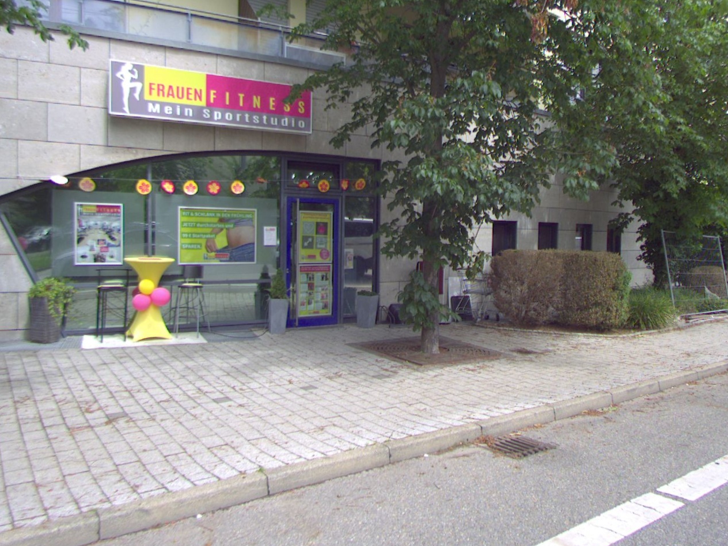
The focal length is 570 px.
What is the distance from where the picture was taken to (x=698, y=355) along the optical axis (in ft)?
26.4

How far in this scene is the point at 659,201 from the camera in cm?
1184

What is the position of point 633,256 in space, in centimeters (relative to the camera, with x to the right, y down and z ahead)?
(829, -43, 1516)

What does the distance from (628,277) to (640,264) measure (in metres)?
0.76

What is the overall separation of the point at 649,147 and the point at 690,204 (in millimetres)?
2764

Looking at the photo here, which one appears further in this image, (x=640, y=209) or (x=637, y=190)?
(x=637, y=190)

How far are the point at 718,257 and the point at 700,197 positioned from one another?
5.18 meters

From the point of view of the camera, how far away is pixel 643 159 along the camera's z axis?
479 inches

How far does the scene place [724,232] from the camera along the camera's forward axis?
15.0 meters

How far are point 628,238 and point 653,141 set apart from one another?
5400mm

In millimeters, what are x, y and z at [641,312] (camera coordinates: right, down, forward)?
(5998, 747, 10689)

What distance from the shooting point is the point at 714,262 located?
1536cm

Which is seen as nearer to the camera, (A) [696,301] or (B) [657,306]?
(B) [657,306]

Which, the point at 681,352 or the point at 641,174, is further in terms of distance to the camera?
the point at 641,174

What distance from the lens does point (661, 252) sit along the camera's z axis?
1265cm

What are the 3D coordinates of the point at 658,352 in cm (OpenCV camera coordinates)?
(490, 117, 830)

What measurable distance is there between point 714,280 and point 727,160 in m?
5.28

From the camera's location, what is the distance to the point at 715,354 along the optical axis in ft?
26.1

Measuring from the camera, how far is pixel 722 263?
15732 millimetres

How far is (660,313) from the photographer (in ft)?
34.9

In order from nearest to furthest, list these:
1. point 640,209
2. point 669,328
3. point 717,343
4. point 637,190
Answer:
point 717,343, point 669,328, point 640,209, point 637,190

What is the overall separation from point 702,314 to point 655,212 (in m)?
2.59

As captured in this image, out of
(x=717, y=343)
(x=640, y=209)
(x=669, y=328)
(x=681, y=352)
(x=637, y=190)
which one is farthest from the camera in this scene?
(x=637, y=190)
